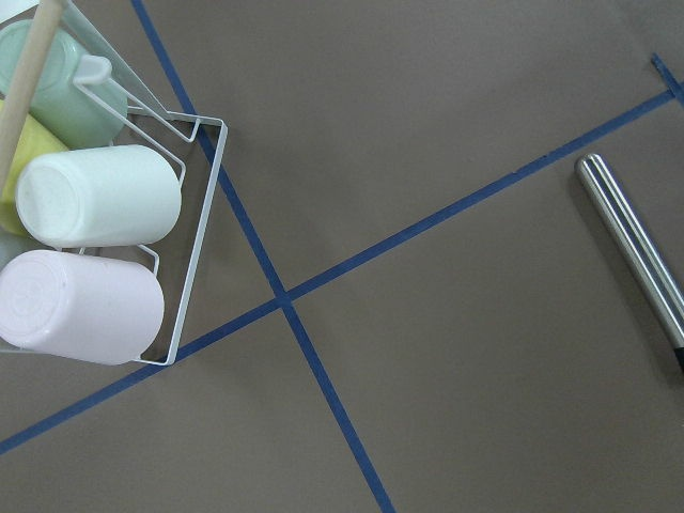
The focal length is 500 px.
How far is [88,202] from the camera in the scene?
0.989ft

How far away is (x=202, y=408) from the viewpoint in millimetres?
425

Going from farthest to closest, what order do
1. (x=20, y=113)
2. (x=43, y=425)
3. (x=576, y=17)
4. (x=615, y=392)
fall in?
(x=576, y=17) > (x=43, y=425) > (x=615, y=392) > (x=20, y=113)

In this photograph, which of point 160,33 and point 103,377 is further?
point 160,33

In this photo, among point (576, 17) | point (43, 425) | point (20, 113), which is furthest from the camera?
point (576, 17)

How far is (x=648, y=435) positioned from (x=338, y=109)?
38.2 centimetres

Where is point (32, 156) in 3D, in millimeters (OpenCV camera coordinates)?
(-201, -67, 321)

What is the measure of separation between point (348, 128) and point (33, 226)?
27.1 centimetres

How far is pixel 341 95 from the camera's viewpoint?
1.541 ft

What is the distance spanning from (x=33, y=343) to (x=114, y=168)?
0.119m

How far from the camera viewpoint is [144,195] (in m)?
0.338

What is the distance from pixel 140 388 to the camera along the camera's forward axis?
0.432m

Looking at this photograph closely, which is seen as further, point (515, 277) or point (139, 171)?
point (515, 277)

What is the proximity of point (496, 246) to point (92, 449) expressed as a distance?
15.34 inches

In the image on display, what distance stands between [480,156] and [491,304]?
0.133 meters

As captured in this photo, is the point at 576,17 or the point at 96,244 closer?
the point at 96,244

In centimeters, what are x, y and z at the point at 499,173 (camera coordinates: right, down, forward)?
(14.0, -7.7, 44.4)

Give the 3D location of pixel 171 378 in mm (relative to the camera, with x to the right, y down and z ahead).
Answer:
(-149, 104, 432)

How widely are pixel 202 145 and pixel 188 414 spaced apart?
0.244 meters

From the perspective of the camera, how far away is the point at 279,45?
1.589 ft

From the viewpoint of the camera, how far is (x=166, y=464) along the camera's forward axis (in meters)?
0.419

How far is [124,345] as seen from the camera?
1.085ft

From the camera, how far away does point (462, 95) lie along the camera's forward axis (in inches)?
18.14
